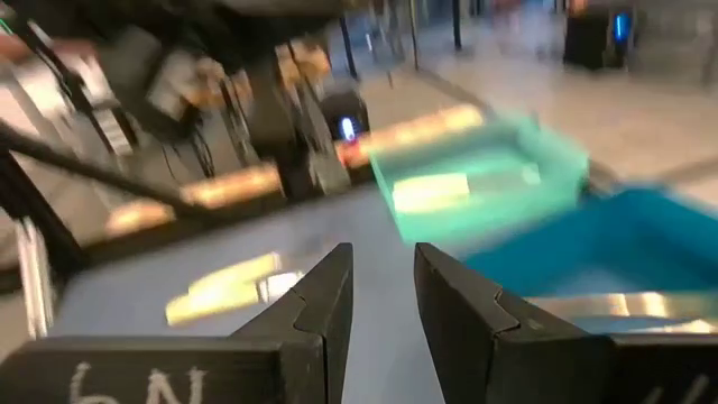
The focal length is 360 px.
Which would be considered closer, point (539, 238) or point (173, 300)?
point (539, 238)

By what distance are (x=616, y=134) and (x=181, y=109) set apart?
2.675 m

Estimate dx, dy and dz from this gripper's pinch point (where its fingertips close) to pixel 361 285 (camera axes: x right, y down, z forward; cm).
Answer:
(-0.4, 8.2, 31.8)

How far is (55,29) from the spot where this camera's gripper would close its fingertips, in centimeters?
27.1

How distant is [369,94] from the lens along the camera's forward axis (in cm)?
377.1

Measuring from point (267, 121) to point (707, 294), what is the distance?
1.718 ft

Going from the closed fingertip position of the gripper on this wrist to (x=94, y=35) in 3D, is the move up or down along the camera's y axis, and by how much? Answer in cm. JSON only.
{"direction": "up", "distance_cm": 12.3}

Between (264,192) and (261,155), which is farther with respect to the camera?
(264,192)

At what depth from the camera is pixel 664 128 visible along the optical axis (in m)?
2.174

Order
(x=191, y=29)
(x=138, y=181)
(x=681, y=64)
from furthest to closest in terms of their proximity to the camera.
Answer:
(x=681, y=64) → (x=138, y=181) → (x=191, y=29)

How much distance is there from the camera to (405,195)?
0.542m

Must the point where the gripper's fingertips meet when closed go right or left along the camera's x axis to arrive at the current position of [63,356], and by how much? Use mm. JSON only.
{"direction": "left", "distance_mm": 37}

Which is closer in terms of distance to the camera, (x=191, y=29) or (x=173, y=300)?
(x=191, y=29)

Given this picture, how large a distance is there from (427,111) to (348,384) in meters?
2.984

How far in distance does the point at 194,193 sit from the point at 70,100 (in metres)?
1.168

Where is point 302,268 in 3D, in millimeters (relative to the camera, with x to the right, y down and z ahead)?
(-69, 88, 468)

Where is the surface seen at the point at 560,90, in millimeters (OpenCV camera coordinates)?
(1662, -889, 2944)

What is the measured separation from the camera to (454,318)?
7.7 centimetres

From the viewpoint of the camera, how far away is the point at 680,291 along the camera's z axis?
1.123 feet

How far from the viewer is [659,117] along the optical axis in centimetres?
229.9

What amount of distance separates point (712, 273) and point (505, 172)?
10.57 inches

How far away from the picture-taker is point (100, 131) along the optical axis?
1510 millimetres

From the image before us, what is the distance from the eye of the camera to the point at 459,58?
4222 mm

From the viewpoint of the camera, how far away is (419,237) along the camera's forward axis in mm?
463

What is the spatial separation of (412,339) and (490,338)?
316 millimetres

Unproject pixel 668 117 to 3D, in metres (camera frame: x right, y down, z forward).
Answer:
(1.972, -0.520, 2.277)

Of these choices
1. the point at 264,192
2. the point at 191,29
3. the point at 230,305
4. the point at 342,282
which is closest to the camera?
the point at 342,282
